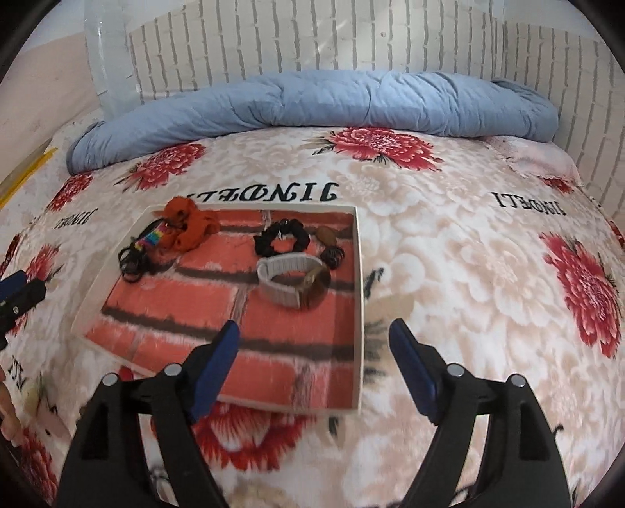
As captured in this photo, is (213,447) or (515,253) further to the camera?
(515,253)

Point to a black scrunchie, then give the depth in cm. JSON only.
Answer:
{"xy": [281, 238], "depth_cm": 30.2}

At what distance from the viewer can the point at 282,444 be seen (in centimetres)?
15.1

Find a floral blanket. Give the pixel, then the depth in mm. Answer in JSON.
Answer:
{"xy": [469, 273], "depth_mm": 249}

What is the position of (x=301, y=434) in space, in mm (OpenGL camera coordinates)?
(-10, -146, -158)

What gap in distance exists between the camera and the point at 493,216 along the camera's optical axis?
1.064 feet

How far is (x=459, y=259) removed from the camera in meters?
0.264

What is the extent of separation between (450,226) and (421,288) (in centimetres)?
12.1

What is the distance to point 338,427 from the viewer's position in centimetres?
16.2

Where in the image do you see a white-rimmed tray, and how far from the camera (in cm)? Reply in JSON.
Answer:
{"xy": [359, 293], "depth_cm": 22.1}

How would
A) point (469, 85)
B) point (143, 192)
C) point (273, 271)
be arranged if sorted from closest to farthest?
point (273, 271) → point (143, 192) → point (469, 85)

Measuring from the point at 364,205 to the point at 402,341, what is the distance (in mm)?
282

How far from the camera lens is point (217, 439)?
150 millimetres

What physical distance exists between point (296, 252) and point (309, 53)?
3.205ft

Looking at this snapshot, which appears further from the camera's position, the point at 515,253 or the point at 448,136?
the point at 448,136

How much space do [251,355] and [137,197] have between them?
1.511 ft

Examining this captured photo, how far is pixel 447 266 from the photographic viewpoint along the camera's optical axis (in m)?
0.260

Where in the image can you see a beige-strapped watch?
(293, 281)

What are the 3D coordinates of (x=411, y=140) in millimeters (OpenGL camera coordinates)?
(256, 303, -543)

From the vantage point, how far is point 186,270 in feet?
0.898

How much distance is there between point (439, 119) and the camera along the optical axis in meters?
0.543
